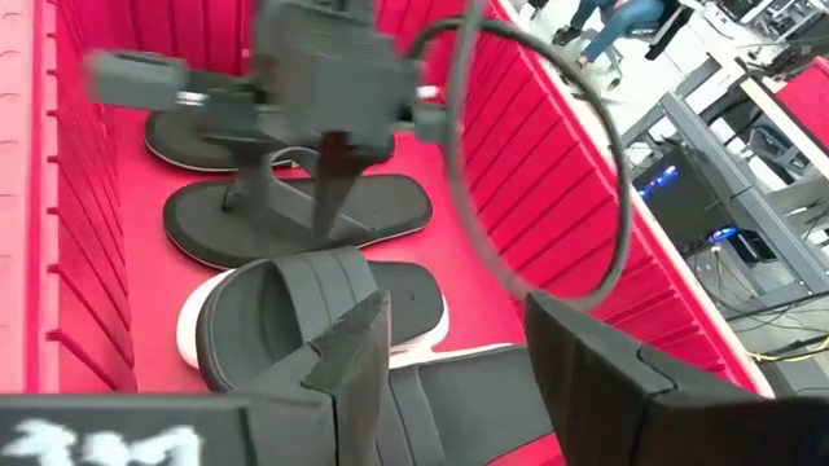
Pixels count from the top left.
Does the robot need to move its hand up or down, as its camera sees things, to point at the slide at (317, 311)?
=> down
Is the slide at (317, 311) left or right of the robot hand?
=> left
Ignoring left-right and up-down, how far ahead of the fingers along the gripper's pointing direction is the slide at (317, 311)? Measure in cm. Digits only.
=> 17.8
